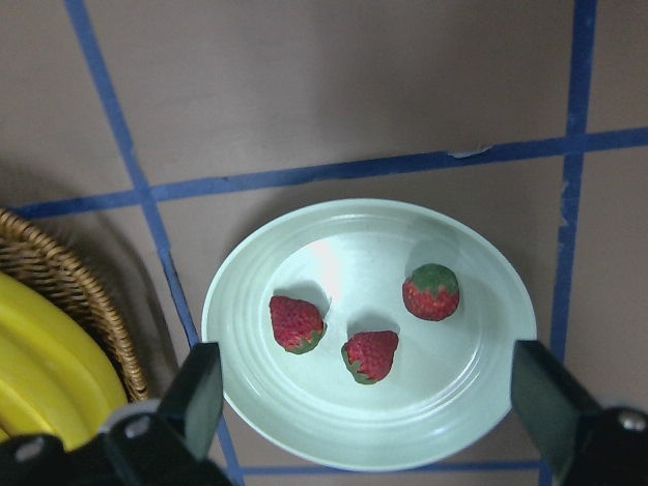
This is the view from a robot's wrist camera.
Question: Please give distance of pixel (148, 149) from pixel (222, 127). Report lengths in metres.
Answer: Approximately 0.05 metres

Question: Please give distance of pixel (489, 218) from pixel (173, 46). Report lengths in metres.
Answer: Approximately 0.19 metres

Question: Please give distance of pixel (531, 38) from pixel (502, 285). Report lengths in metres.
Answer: Approximately 0.13 metres

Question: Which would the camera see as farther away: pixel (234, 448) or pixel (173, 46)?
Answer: Pixel (234, 448)

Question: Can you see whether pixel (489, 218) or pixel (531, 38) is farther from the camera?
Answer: Pixel (489, 218)

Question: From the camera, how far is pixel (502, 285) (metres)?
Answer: Approximately 0.27 metres

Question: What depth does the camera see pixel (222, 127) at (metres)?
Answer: Approximately 0.26 metres

